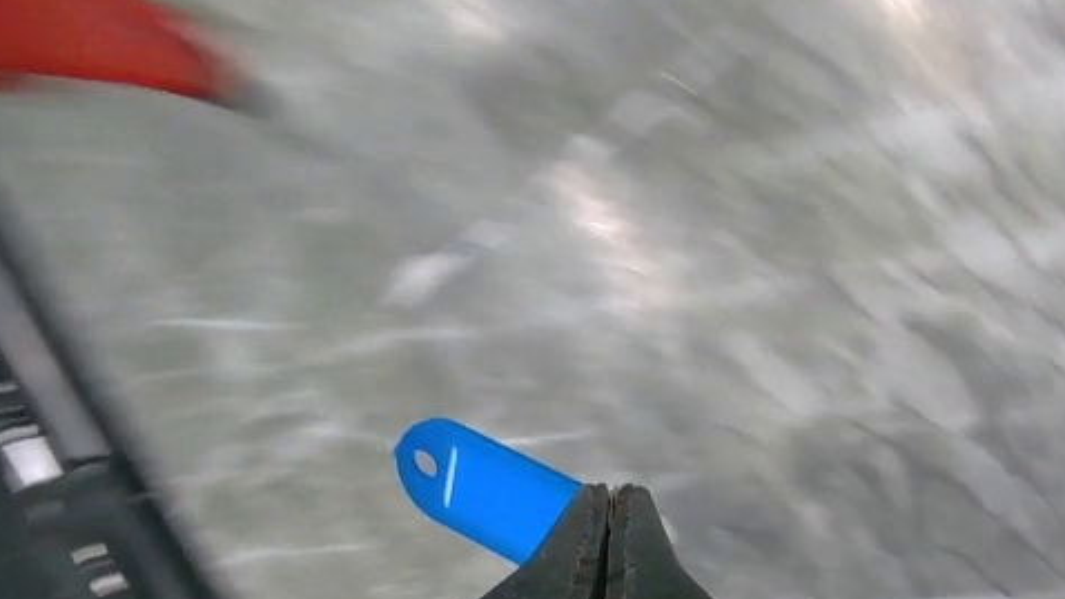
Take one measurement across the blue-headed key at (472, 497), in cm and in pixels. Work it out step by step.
True span ~ 1.9 cm
Opposite edges: (456, 531), (500, 443)
Span in pixels = sqrt((500 - 456)**2 + (531 - 443)**2) = 98 px
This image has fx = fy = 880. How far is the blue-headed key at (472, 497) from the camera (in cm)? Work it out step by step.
Distance = focal length * true span / span in pixels = 880 * 1.9 / 98 = 17.1 cm
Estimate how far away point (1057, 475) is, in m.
0.18
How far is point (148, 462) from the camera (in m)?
0.27
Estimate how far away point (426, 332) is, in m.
0.23
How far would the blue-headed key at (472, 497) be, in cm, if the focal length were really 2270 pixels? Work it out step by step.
Distance = focal length * true span / span in pixels = 2270 * 1.9 / 98 = 44.0 cm
